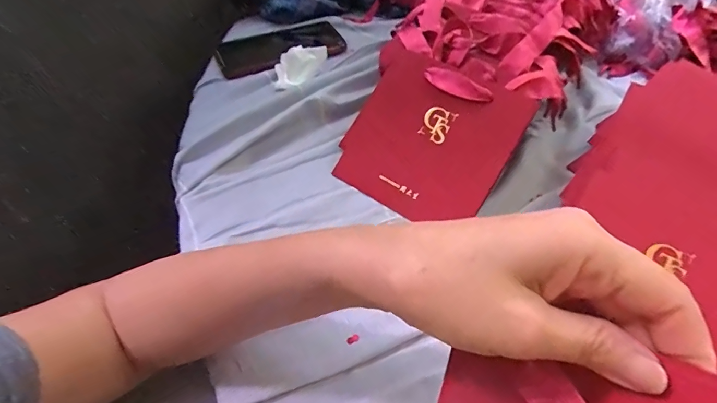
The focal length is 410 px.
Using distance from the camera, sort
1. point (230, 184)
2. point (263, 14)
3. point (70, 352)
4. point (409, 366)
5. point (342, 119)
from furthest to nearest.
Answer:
1. point (263, 14)
2. point (342, 119)
3. point (230, 184)
4. point (409, 366)
5. point (70, 352)

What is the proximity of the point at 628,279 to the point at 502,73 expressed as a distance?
277 mm

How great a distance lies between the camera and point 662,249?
295 millimetres

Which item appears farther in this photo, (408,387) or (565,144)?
(565,144)

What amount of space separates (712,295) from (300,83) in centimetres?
41.9

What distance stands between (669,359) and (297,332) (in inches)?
8.79

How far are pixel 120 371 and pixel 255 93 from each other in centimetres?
33.5

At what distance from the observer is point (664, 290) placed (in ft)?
0.451

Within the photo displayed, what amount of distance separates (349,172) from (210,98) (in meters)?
0.209

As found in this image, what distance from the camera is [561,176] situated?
1.318 feet

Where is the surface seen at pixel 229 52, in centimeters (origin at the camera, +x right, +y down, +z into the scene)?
(-17.0, -19.6, 54.0)

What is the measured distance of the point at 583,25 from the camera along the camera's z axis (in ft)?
1.503

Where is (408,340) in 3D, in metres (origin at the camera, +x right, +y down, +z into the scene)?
(0.036, 0.101, 0.299)

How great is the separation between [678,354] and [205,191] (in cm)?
35.9

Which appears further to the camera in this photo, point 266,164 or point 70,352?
point 266,164

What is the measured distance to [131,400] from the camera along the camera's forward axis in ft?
1.500

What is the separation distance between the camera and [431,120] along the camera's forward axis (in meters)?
0.375

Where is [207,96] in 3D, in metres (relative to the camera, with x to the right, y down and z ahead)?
(-0.179, -0.125, 0.485)

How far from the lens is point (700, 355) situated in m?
0.139

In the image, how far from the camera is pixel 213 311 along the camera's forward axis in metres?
0.220

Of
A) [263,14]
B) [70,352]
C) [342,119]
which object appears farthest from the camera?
[263,14]

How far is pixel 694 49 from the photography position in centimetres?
48.2

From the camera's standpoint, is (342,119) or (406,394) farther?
(342,119)
